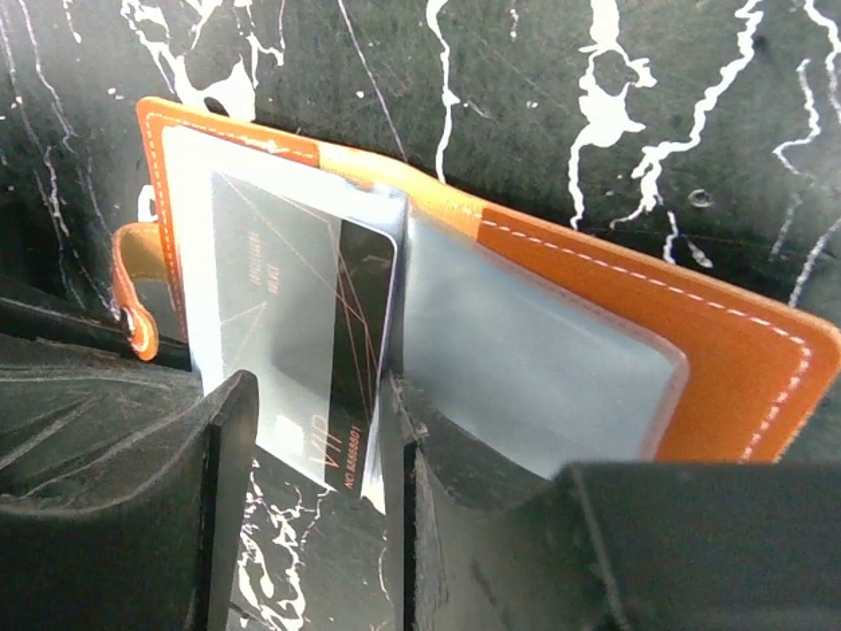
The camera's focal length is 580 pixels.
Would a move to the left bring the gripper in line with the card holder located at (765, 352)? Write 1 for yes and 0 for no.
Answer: 0
